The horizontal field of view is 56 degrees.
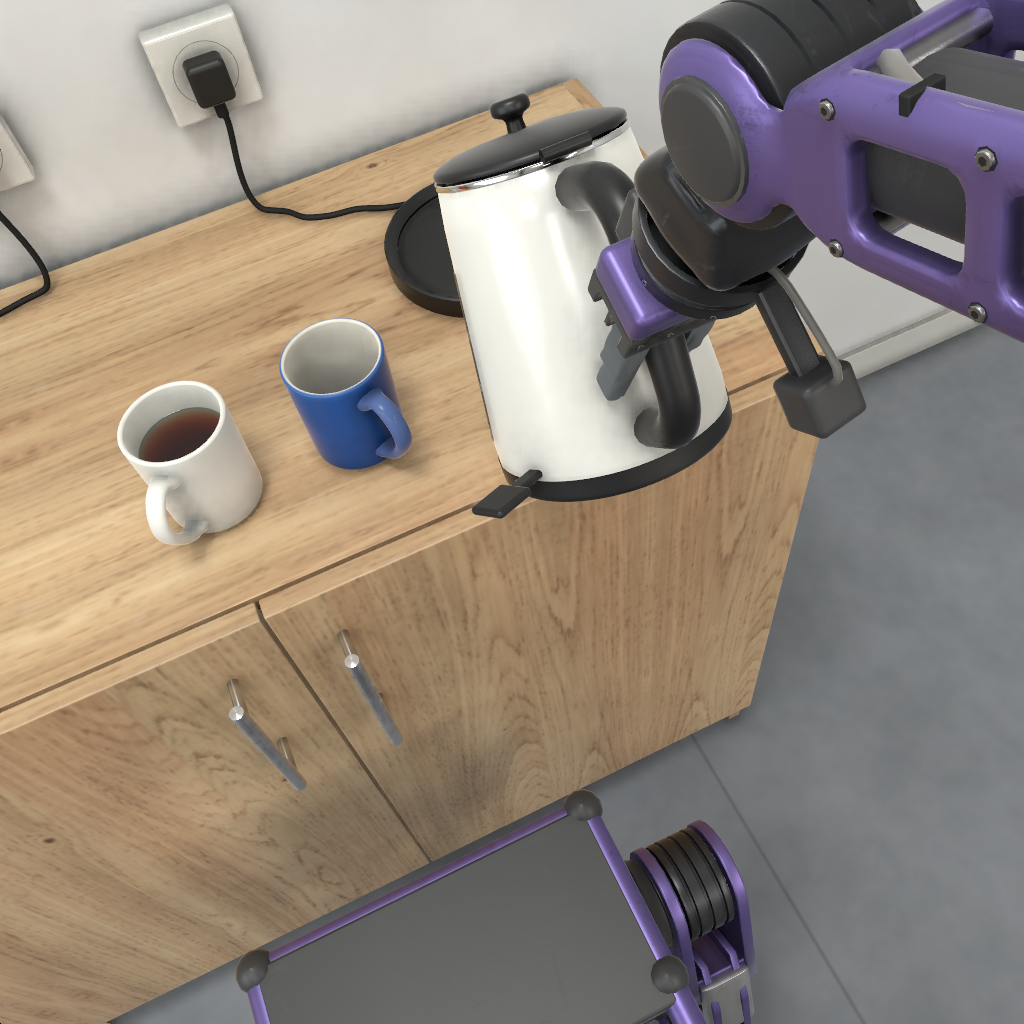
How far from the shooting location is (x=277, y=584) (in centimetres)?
72.4

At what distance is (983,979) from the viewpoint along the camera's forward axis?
122.9 cm

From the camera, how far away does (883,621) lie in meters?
1.515

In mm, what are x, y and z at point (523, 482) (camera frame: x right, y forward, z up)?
(7, 584, 18)

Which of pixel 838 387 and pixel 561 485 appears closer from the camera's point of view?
pixel 838 387

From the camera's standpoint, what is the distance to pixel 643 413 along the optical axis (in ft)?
1.826

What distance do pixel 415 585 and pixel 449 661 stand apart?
147 mm

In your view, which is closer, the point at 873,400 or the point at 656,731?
the point at 656,731

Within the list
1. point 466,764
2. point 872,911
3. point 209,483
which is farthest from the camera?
point 872,911

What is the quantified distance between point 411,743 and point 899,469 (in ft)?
3.540

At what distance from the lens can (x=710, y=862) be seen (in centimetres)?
84.9

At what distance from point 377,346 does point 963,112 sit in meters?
0.556

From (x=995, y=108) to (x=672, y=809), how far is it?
1.292 meters

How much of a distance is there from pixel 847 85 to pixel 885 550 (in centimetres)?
145.3

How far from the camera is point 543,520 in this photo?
771 millimetres

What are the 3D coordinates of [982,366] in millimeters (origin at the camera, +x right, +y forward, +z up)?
(868, 1773, 268)

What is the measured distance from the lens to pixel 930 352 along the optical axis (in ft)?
5.921

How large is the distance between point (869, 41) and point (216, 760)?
758 millimetres

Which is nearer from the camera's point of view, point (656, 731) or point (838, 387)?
point (838, 387)

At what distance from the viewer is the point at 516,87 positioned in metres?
1.038

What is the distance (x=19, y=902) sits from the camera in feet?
2.902

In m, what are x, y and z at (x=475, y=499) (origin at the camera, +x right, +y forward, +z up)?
(-0.028, 0.748, 0.010)

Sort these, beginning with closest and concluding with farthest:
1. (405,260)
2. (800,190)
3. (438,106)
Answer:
(800,190), (405,260), (438,106)
